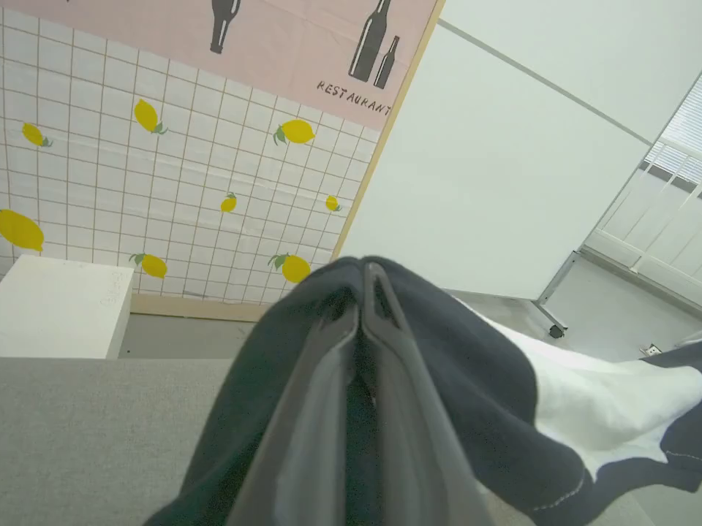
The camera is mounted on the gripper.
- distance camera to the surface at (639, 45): 104cm
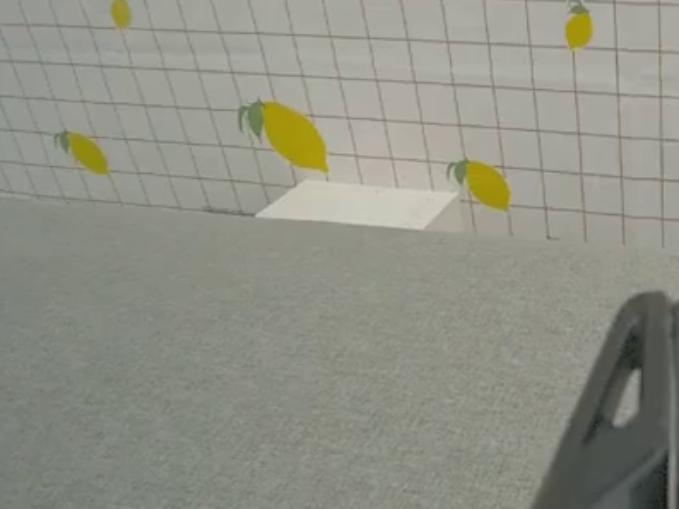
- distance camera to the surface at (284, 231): 51cm
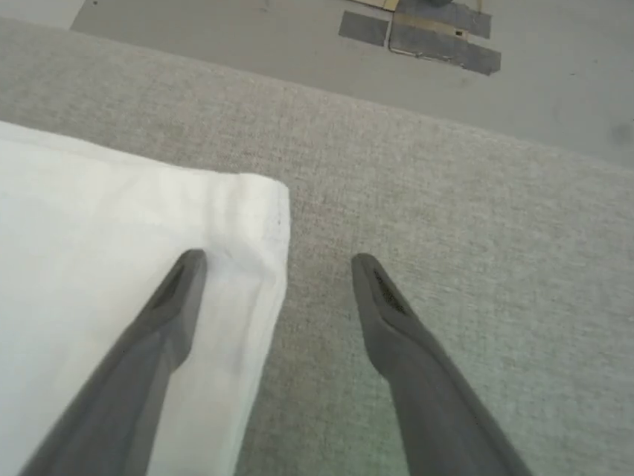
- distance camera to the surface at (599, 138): 59cm
